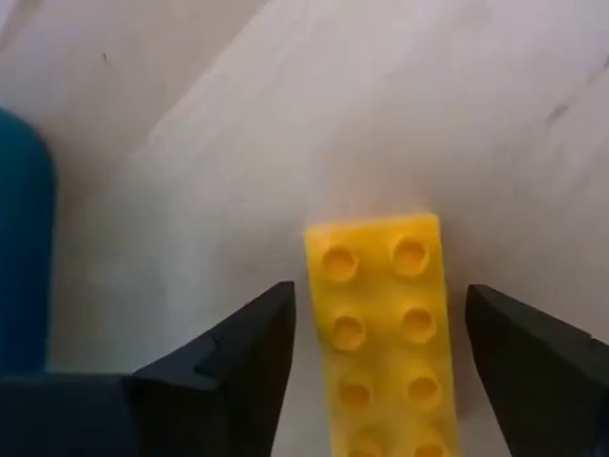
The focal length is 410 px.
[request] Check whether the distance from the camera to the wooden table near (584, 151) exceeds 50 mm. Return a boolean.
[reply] True
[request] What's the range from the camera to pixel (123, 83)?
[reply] 121 mm
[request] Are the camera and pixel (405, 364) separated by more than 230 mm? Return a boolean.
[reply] False
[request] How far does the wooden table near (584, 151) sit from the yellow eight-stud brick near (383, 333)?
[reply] 72 mm
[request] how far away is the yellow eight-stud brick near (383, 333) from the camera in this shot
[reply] 94 mm
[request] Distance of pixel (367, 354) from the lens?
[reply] 95 mm
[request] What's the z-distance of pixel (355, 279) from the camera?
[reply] 93 mm
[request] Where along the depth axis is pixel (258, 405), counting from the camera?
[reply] 75 mm
